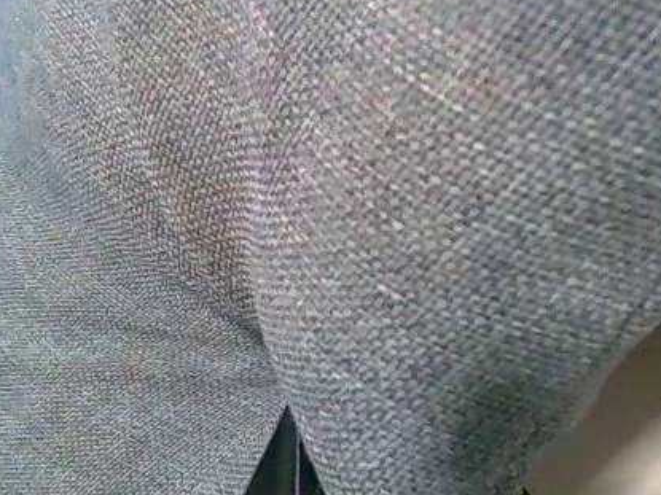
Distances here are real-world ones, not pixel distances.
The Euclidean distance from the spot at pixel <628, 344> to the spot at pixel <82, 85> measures 0.081m.
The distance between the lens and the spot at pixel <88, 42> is 0.093m.
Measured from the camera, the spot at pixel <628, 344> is 0.059m away.
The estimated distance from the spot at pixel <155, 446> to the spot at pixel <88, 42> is 0.066m.
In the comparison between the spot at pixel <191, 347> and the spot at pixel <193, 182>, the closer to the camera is the spot at pixel <193, 182>.
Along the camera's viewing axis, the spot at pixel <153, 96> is 0.086m out.
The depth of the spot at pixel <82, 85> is 0.096m.
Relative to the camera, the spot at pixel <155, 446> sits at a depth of 0.109m.
